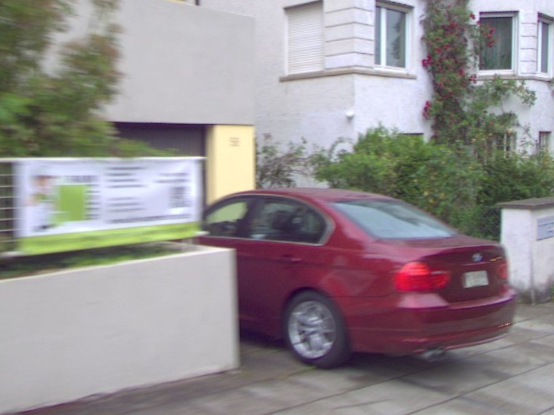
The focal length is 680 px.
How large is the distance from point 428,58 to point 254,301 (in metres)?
12.7

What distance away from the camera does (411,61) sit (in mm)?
17197

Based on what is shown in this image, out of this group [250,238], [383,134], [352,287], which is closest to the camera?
[352,287]

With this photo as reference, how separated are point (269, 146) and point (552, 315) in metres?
6.52

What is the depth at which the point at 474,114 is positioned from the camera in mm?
17827

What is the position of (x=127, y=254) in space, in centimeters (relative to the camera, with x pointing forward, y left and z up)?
(482, 107, -32)

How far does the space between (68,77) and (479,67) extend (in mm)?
14911

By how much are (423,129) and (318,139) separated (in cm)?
311

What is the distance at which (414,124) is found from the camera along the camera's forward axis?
17202mm

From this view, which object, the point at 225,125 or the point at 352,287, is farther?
the point at 225,125

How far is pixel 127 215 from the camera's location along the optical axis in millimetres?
4832

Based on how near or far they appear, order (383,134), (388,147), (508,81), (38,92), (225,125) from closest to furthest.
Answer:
(38,92), (225,125), (388,147), (383,134), (508,81)

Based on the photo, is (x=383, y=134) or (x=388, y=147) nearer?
(x=388, y=147)

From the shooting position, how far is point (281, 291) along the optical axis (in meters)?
5.93

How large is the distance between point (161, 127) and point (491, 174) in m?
6.87

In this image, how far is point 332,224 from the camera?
5.73 metres

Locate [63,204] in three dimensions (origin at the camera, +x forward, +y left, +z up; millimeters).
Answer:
(4402, 1425, 18)

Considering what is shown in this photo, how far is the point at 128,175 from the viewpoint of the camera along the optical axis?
4.82m

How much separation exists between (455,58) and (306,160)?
6.08 metres

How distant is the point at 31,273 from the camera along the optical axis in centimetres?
409

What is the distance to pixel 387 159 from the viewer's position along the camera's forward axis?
12128 millimetres

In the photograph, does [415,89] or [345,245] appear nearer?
[345,245]

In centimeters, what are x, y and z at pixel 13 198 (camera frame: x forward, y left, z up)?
(430, 173, 6)
